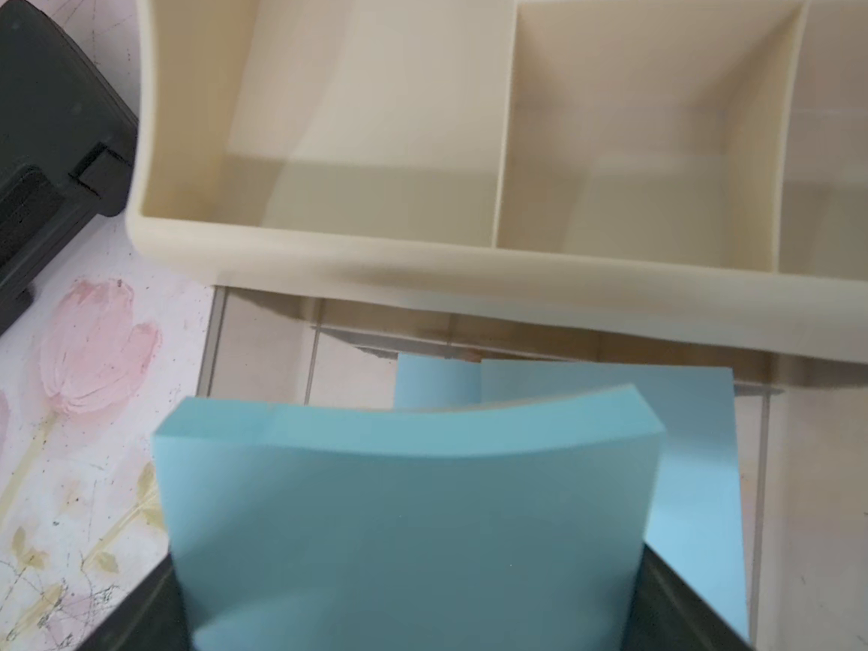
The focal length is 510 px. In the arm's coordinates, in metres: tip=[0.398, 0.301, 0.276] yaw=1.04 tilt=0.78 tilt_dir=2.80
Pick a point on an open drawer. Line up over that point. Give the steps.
Open drawer: at (841, 506)
Spot straight below the gripper: (403, 573)
Offset right in the picture ~ 0.211 m
Offset up in the picture ~ -0.004 m
Picture right, in the arm's axes = (cos(yaw), sin(yaw)) = (cos(1.04), sin(1.04)) = (0.506, 0.862)
Picture up, in the arm's axes = (-sin(yaw), cos(yaw)) = (-0.862, 0.506)
Move = offset right * picture right + offset up * picture up = 0.211 * (0.506, 0.862) + (-0.004) * (-0.862, 0.506) = (0.110, 0.180) m
New position = tip + move = (0.398, 0.301) + (0.110, 0.180) = (0.508, 0.481) m
Distance to move = sqrt(0.110**2 + 0.180**2) = 0.211 m
Lined up to begin with (within 0.02 m)? 0.211 >= 0.02, so no
